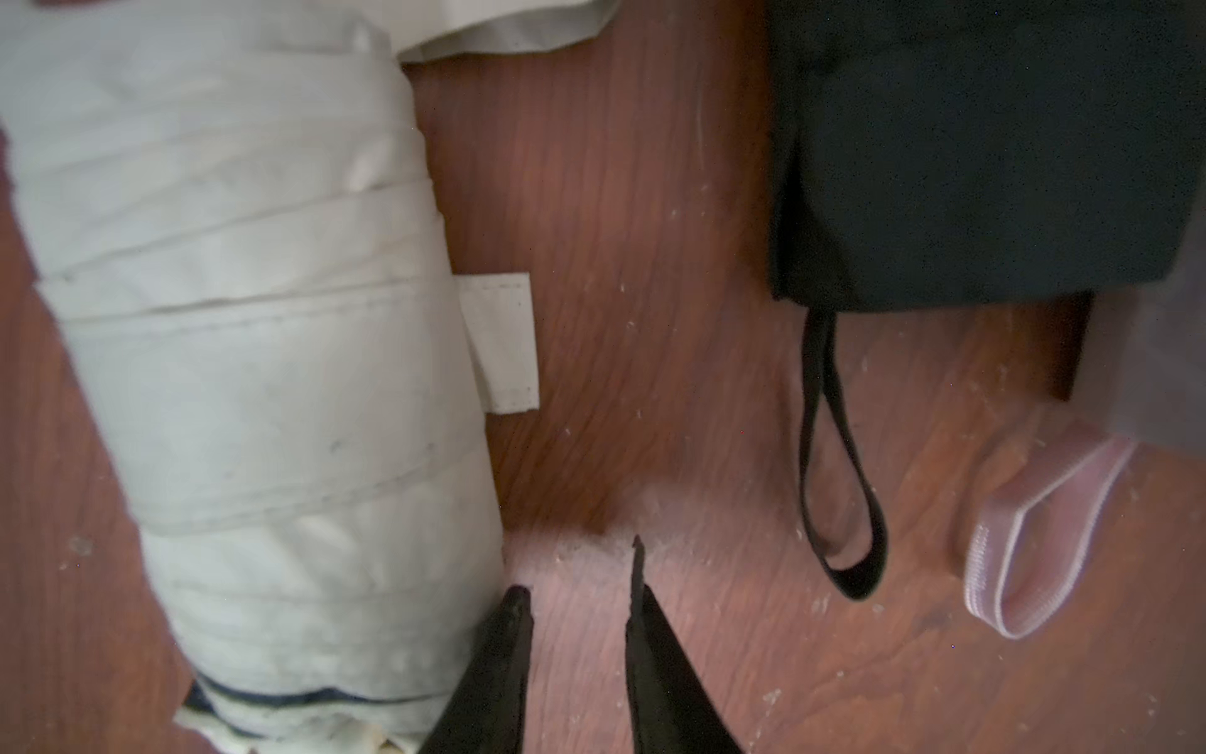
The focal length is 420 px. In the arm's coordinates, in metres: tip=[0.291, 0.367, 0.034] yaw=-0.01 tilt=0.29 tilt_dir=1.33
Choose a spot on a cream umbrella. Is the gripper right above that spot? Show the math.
Cream umbrella: at (260, 391)
Where the gripper would land: (586, 551)
Error right in the picture ≈ -0.052 m
Error up in the picture ≈ 0.052 m
Picture right, in the arm's axes = (cos(yaw), sin(yaw)) = (cos(-0.01), sin(-0.01)) = (1.000, -0.010)
Picture up, in the arm's axes = (-sin(yaw), cos(yaw)) = (0.010, 1.000)
Move = error right · picture right + error up · picture up = -0.052 · (1.000, -0.010) + 0.052 · (0.010, 1.000) = (-0.051, 0.053) m
Target = tip + move = (0.291, 0.367) + (-0.051, 0.053) = (0.240, 0.420) m
Length of the move = √((-0.051)² + 0.053²) = 0.074 m
Lined up (within 0.02 m)? 0.074 ≥ 0.02, so no
